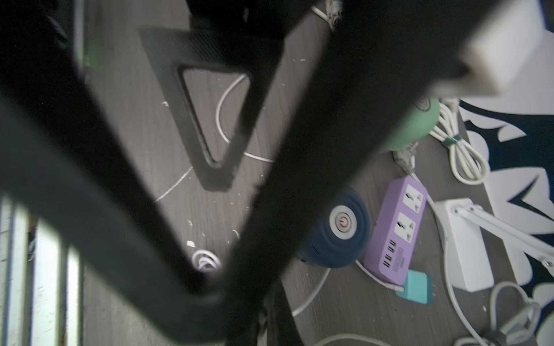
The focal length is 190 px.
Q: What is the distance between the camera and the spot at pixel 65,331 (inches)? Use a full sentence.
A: The camera is separated from the spot at pixel 65,331 by 8.3 inches.
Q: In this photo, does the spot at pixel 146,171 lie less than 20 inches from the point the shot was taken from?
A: yes
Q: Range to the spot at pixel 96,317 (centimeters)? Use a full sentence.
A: Along the camera's viewing axis, the spot at pixel 96,317 is 21.7 centimeters out.
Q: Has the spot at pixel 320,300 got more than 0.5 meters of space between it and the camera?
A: no
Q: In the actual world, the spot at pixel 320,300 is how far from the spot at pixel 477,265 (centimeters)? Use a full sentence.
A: Going straight from the spot at pixel 320,300 to the spot at pixel 477,265 covers 28.2 centimeters.
